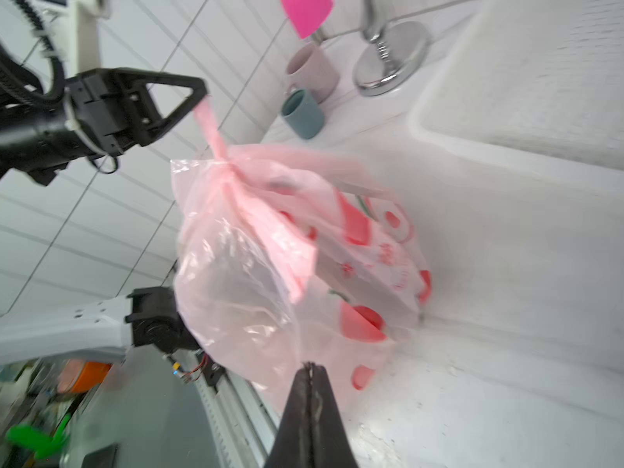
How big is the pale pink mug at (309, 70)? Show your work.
Physical span: about 11.8 cm
Opposite edges: (294, 55), (331, 92)
Span in the image = sqrt((331 - 294)^2 + (92 - 55)^2) = 52 px
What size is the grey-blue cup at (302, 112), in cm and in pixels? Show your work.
Physical span: about 10.1 cm
Opposite edges: (289, 95), (317, 133)
Span in the image = sqrt((317 - 289)^2 + (133 - 95)^2) = 47 px
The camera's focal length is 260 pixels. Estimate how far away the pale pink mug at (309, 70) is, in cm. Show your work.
Distance from the camera = focal length * physical span / span in the image = 260 * 11.8 / 52 = 59.0 cm
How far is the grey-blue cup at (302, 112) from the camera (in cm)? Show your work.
Distance from the camera = focal length * physical span / span in the image = 260 * 10.1 / 47 = 55.9 cm
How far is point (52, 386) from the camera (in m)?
0.707
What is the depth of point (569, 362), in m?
0.217
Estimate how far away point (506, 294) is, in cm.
26.2
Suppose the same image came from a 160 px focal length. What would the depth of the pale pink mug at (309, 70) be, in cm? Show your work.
Distance from the camera = focal length * physical span / span in the image = 160 * 11.8 / 52 = 36.3 cm
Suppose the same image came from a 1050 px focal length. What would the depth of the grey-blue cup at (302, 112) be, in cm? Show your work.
Distance from the camera = focal length * physical span / span in the image = 1050 * 10.1 / 47 = 225.6 cm
